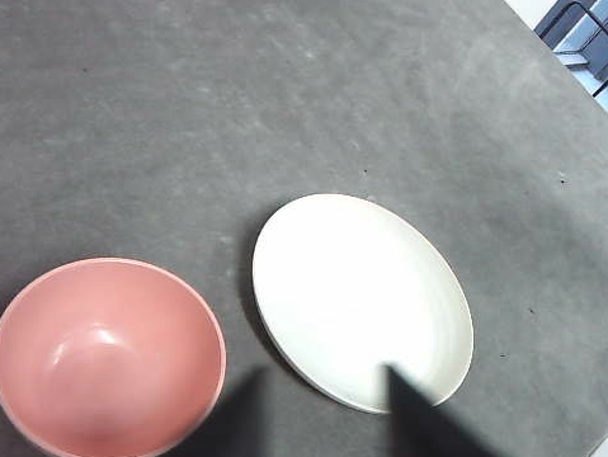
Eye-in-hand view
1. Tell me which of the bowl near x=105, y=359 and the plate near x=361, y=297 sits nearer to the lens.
bowl
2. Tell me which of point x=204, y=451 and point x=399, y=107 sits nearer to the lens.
point x=204, y=451
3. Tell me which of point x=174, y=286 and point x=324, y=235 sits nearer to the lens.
point x=174, y=286
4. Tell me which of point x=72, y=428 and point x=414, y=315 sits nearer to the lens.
point x=72, y=428
